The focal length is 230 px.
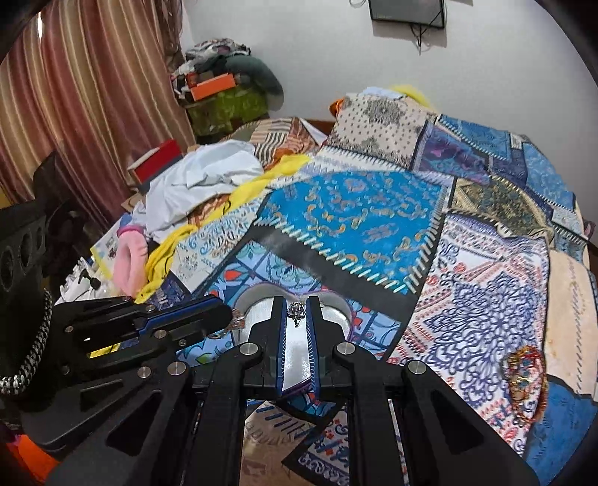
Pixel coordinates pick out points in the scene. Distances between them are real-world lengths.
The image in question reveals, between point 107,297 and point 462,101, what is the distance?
67.75 inches

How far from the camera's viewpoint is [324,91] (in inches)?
50.16

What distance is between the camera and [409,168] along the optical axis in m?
0.443

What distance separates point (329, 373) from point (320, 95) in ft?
5.442

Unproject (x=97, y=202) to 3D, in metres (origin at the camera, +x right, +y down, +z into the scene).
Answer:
(-1.343, -0.311, 1.159)

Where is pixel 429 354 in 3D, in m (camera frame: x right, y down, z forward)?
(0.100, 0.077, 0.132)

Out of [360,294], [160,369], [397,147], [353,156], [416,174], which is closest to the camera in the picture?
[160,369]

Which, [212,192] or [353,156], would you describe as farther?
[212,192]

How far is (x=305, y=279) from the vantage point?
236 millimetres

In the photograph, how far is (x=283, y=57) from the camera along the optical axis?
3.915 feet

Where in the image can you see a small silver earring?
(296, 313)

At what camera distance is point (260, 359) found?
2.98 inches

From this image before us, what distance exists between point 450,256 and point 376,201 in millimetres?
122

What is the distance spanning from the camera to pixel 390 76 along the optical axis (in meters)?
0.982

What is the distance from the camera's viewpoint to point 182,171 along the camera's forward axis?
0.718m

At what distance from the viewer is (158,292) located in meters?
0.323

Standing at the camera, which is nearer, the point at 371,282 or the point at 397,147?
the point at 371,282
